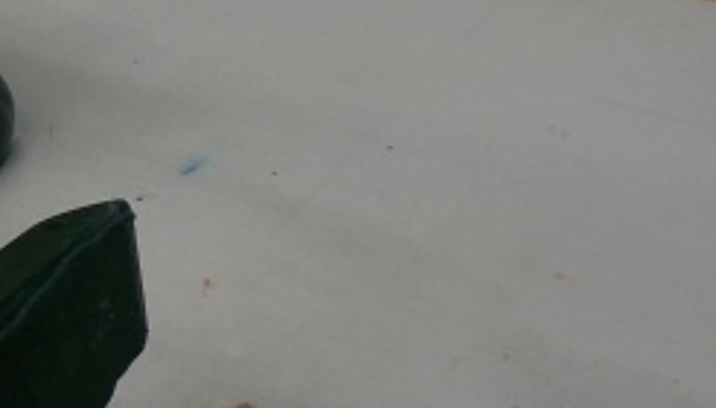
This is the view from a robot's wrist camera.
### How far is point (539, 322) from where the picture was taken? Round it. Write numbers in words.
Seventeen centimetres

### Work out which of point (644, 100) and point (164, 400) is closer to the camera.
Point (164, 400)

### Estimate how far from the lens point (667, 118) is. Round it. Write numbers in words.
Twenty-six centimetres

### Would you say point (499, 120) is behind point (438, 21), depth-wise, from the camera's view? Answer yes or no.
No

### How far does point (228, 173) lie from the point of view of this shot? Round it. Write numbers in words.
Twenty-three centimetres

